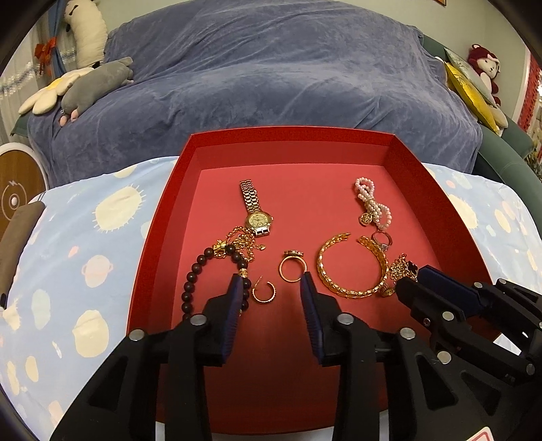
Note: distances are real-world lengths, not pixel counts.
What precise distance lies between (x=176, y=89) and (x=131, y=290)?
0.69m

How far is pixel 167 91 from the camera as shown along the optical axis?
1.772ft

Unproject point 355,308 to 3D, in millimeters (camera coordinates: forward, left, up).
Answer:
(136, -60, -58)

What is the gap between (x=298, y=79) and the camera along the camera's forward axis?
21.72 inches

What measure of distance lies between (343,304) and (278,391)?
76 mm

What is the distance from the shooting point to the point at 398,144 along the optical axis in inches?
7.95

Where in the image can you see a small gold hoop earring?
[264,291]

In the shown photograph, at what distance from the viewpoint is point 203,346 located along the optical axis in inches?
2.56

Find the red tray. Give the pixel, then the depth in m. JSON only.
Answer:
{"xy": [162, 217], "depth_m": 0.137}

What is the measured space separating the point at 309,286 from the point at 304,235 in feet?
0.27

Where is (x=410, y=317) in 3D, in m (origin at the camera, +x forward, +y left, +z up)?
(0.128, -0.108, -0.070)

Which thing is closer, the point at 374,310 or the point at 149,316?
the point at 149,316

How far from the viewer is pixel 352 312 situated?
0.441 ft

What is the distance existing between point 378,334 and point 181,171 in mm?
185

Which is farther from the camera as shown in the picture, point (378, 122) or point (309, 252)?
point (378, 122)

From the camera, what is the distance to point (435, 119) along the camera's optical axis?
570 mm

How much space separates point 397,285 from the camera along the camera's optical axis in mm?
118

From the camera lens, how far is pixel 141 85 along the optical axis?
60.2 centimetres

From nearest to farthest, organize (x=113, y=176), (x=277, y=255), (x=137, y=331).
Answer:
1. (x=137, y=331)
2. (x=277, y=255)
3. (x=113, y=176)
